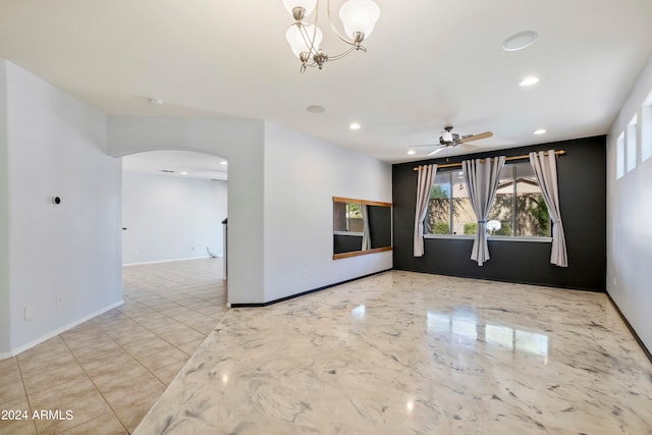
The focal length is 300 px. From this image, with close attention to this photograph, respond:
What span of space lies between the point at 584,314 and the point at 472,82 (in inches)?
133

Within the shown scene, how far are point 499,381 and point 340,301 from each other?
2499 mm

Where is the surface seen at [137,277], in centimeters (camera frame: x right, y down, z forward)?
(-412, 131, 652)

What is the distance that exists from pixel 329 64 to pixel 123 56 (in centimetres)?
177

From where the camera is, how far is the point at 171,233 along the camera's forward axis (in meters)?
9.09

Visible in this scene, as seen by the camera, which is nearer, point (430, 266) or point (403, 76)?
point (403, 76)

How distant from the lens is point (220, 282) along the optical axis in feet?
19.6

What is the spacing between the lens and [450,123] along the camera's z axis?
4270mm

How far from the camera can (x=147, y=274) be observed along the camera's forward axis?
6891 millimetres

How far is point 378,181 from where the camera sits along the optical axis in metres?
6.79

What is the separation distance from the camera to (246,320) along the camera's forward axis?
12.1ft

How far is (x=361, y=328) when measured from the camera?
3398mm

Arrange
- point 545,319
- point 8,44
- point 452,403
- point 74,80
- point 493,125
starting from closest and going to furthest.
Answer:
1. point 452,403
2. point 8,44
3. point 74,80
4. point 545,319
5. point 493,125

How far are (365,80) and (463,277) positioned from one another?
4917mm

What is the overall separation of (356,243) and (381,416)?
4.24m

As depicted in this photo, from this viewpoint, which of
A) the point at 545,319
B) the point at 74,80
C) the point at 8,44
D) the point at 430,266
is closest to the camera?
the point at 8,44

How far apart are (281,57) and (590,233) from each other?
5.78 meters

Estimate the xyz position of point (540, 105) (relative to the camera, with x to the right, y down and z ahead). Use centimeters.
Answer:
(262, -137, 364)

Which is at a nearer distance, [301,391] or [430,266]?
[301,391]

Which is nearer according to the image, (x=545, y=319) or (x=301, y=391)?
(x=301, y=391)

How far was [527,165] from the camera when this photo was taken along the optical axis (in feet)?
19.0

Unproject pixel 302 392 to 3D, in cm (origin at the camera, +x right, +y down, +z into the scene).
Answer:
(-17, 127, 216)

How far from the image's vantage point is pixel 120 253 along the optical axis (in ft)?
14.4
